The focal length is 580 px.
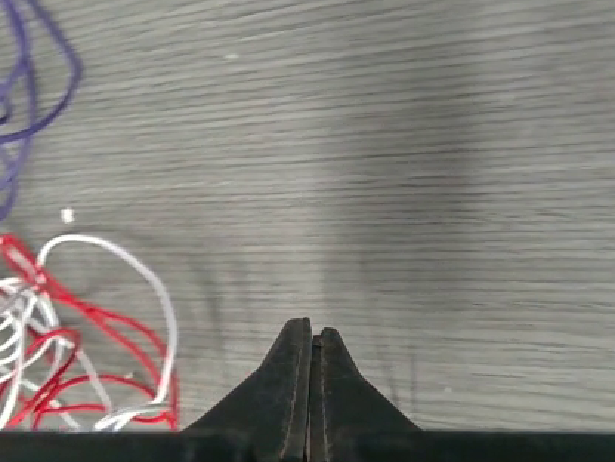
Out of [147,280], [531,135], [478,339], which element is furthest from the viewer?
[147,280]

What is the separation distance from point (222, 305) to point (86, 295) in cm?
5.4

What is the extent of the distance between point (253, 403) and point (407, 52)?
0.090 m

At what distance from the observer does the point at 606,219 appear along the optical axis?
5.35 inches

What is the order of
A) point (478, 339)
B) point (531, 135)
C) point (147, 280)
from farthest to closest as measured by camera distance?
1. point (147, 280)
2. point (478, 339)
3. point (531, 135)

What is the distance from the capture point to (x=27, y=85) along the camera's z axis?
181mm

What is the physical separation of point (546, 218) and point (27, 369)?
0.199 metres

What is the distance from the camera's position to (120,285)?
197 millimetres

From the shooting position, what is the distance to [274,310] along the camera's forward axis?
7.04 inches

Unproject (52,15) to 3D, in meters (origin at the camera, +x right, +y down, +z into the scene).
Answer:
(-0.072, -0.061, 0.169)

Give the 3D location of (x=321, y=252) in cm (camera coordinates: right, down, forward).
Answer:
(0.4, 0.6, 16.6)

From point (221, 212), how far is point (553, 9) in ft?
0.330

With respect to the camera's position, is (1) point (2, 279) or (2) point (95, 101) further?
(1) point (2, 279)

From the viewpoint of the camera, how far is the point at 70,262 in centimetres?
20.2

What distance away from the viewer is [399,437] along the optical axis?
3.4 cm

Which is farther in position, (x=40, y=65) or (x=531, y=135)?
(x=40, y=65)

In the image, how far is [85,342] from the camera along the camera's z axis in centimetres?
21.4

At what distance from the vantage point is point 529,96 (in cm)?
13.3

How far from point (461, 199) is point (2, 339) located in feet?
0.587

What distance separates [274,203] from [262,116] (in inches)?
0.96

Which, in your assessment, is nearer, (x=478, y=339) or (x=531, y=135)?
(x=531, y=135)

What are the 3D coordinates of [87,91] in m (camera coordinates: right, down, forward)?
(-0.064, -0.041, 0.174)

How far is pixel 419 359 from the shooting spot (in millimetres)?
167
